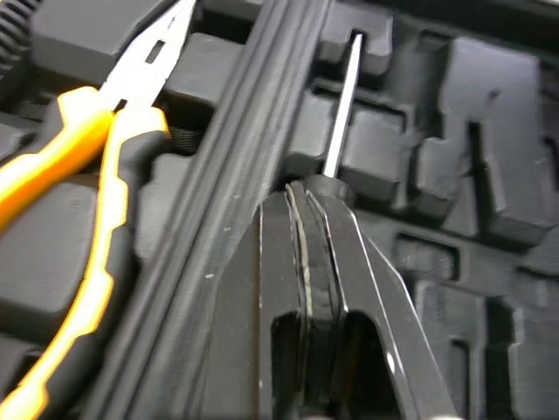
Input: Can you tell me whether pixel (x=180, y=379) or the thin shaft at (x=340, y=113) is closer to the camera?
Output: Pixel (x=180, y=379).
Input: Length of the straight line joining the thin shaft at (x=340, y=113) and pixel (x=122, y=151), in centimeters? Round it.
Output: About 8 centimeters.
Input: Which is farther from the spot the photo was taken from, pixel (x=234, y=21) or pixel (x=473, y=278)?
Output: Pixel (x=234, y=21).
Input: What's the range from the camera to pixel (x=254, y=269), in centimeters? Round it.
Output: About 6 centimeters.
